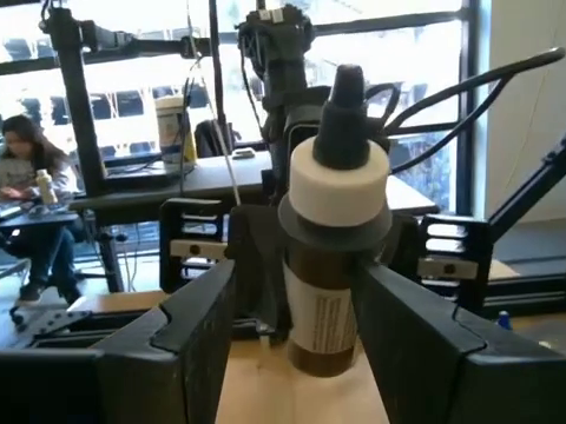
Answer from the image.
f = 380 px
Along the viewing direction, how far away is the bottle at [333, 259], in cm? Around 11.5 centimeters
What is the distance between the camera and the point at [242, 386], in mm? Around 419 millimeters
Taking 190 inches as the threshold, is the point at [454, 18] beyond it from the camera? No
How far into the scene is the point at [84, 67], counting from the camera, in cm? Around 79.5 centimeters
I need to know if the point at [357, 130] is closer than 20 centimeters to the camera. Yes
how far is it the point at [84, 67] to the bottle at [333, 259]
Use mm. Around 875 millimeters
